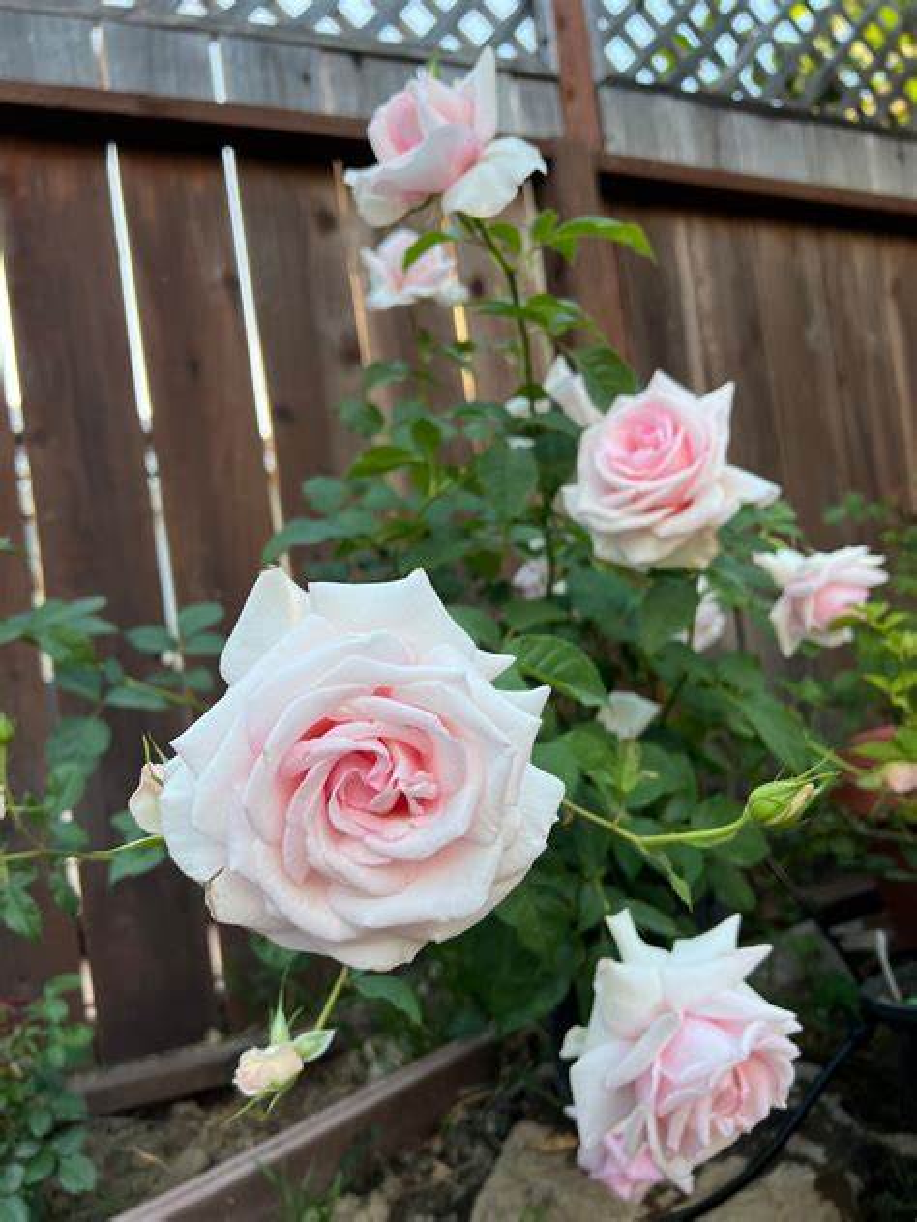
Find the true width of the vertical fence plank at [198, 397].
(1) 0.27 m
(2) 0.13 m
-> 2
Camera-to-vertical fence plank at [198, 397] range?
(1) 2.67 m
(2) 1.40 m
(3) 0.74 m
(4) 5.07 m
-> 1
